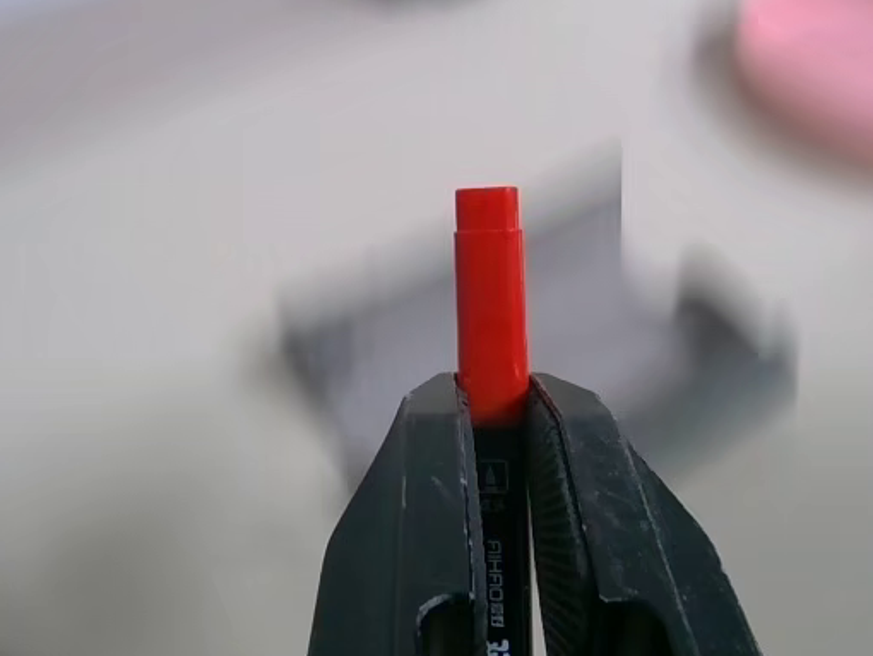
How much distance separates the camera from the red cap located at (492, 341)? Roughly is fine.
It's 4 inches away.
